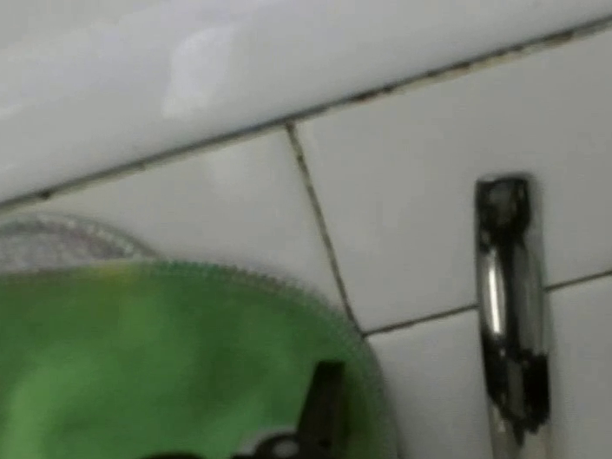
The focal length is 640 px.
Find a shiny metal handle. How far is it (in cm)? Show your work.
Location: (506, 224)
Opposite edges: (482, 350), (546, 346)
Apparent size = √((546 - 482)² + (350 - 346)²) = 64 px
True size ≈ 1.6 cm
Distance = focal length · true size / apparent size = 640 · 1.6 / 64 = 16.0 cm
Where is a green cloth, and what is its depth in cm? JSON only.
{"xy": [89, 367], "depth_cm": 15.3}
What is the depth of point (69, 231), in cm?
15.2
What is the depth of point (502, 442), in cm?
16.5
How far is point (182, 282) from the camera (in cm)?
14.9
